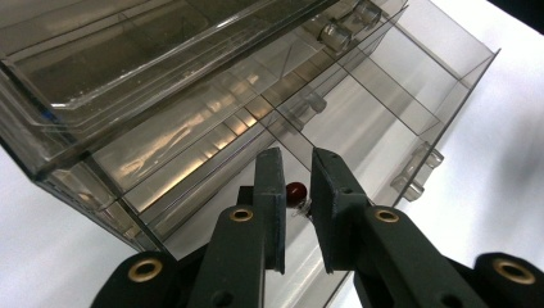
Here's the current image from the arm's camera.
**Which one is less deep in the scene, the point at (225, 46) or the point at (89, 230)?**
For the point at (225, 46) versus the point at (89, 230), closer to the camera is the point at (225, 46).

**Which one is less deep in the scene, the point at (12, 191) or the point at (330, 118)?**
For the point at (12, 191) versus the point at (330, 118), closer to the camera is the point at (12, 191).

**need distance the point at (225, 46) to the point at (89, 230)
Give it in centimeters.**
The estimated distance from the point at (89, 230) to the point at (225, 46) is 12 centimeters.

